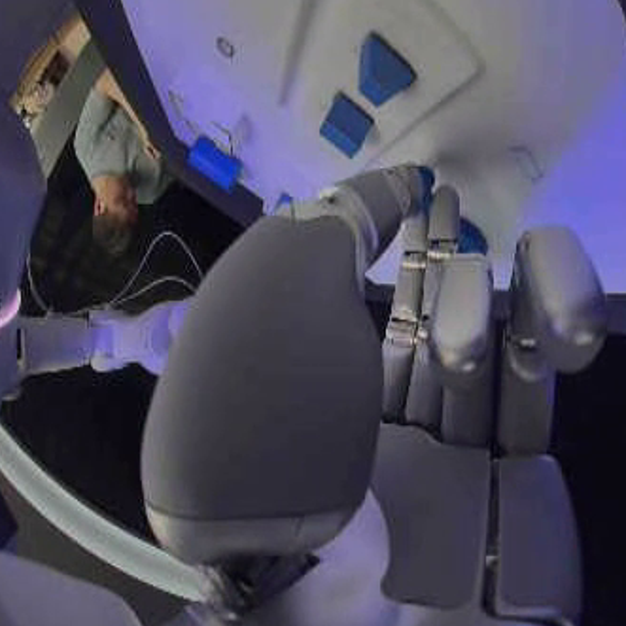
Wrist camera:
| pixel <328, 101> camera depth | 0.12 m. |
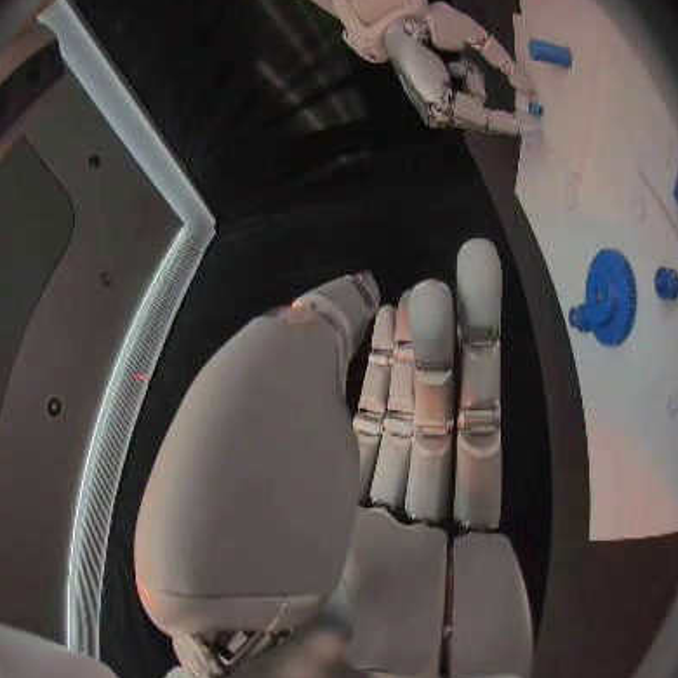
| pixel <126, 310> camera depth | 1.27 m. |
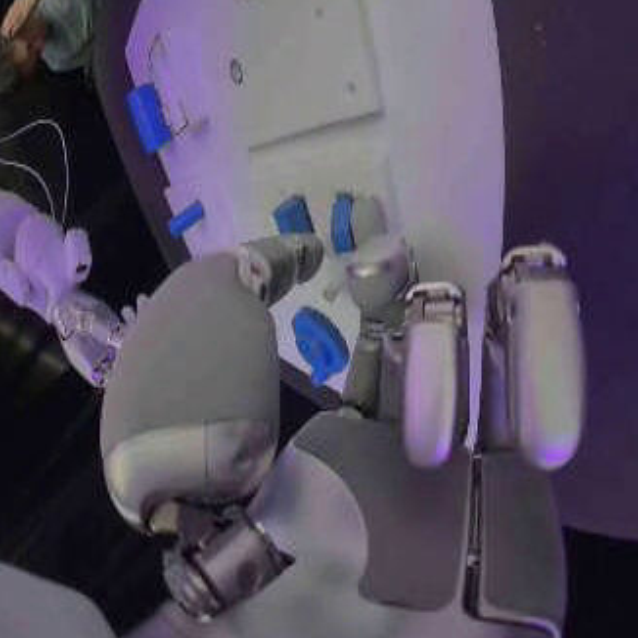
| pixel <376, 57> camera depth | 0.09 m. |
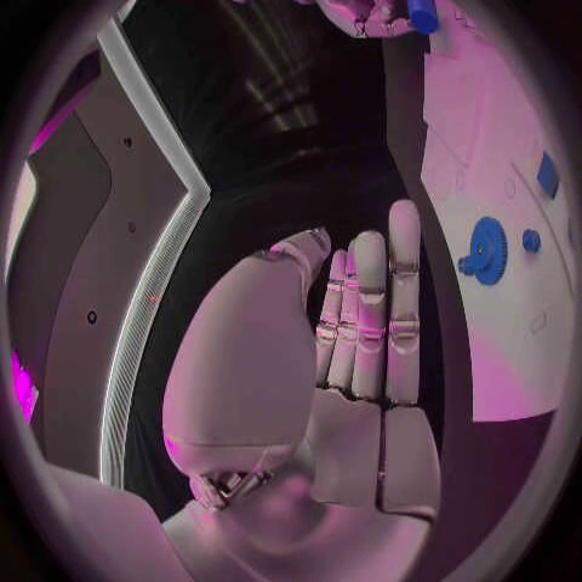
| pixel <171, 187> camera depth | 1.40 m. |
